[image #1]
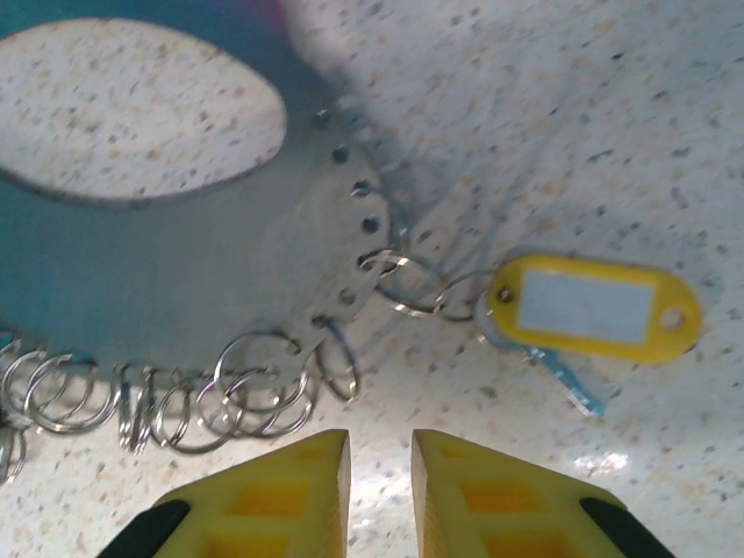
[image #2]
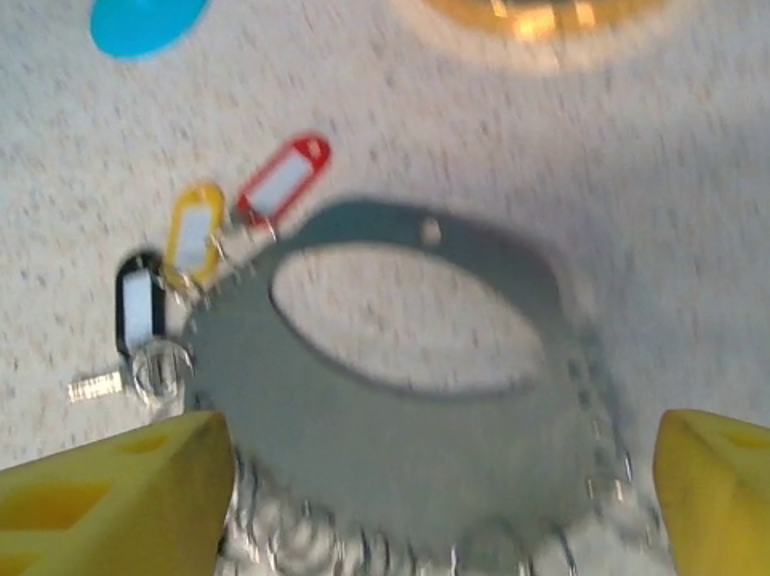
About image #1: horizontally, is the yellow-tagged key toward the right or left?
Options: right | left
right

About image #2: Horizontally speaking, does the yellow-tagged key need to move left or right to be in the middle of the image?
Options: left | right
right

